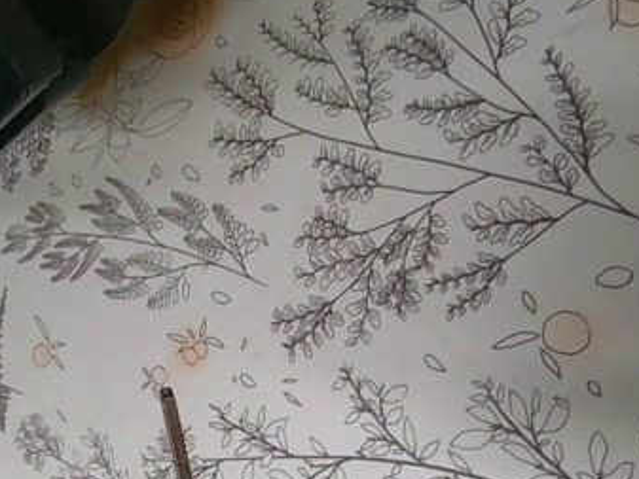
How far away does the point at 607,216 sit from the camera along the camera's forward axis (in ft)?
0.503

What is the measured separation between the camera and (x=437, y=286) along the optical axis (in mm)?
168

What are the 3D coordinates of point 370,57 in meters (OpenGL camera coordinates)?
(0.012, 0.043, -0.184)

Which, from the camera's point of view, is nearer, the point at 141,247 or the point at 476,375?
the point at 476,375

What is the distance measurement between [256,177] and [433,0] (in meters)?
0.059

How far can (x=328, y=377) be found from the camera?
0.178m

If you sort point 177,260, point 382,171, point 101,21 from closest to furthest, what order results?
point 101,21
point 382,171
point 177,260

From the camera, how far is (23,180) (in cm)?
24.6

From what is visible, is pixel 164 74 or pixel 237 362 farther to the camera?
pixel 164 74

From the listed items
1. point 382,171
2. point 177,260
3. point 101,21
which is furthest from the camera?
point 177,260

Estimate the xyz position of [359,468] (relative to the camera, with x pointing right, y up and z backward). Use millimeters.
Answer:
(9, -53, -171)

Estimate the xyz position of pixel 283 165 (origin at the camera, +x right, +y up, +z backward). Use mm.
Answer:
(-10, 19, -193)

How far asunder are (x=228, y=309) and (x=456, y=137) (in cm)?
7.2

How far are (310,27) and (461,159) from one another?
0.055 metres

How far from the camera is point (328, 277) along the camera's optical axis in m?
0.182

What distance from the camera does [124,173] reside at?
221 millimetres

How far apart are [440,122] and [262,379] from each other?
76mm

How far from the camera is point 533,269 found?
159 millimetres

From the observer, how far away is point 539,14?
165 millimetres

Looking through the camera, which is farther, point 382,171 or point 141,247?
point 141,247

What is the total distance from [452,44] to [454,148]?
24mm

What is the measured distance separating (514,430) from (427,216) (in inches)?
1.96

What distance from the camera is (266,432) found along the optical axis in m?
0.185
